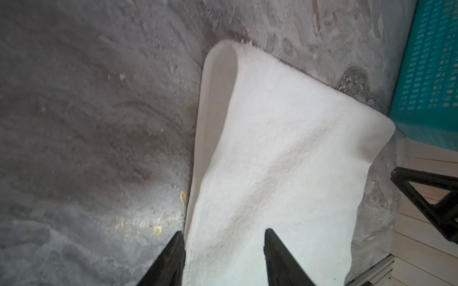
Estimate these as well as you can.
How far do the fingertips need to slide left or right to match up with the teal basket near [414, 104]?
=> right by 36.7cm
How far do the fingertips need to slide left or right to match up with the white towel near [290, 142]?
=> right by 7.5cm
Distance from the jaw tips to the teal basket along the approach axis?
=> 24.2cm
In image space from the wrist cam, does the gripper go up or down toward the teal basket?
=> up
